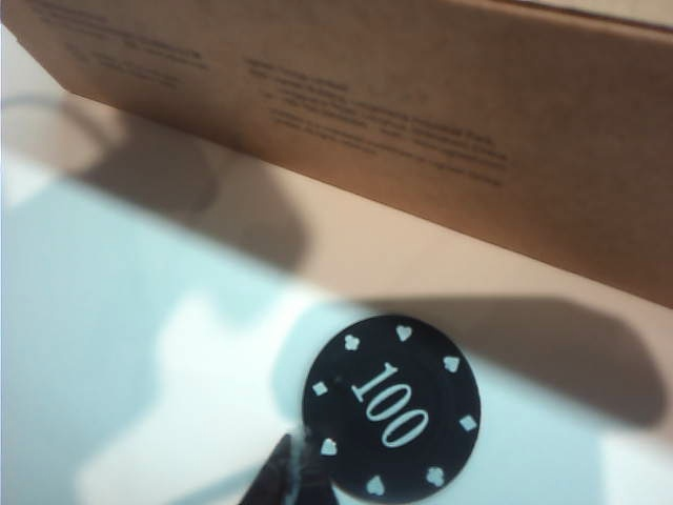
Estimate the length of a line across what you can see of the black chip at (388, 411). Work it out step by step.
Physical size ≈ 3.4 cm
Endpoints: (321, 450), (468, 366)
Size in the image = √((468 - 321)² + (450 - 366)²) = 169 px
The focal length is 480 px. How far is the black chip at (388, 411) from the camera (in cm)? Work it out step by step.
Distance from the camera = focal length · physical size / size in the image = 480 · 3.4 / 169 = 9.7 cm
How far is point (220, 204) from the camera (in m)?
0.122
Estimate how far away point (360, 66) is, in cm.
8.1
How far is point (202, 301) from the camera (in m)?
0.114
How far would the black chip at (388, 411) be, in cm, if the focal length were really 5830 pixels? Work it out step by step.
Distance from the camera = focal length · physical size / size in the image = 5830 · 3.4 / 169 = 117.3 cm
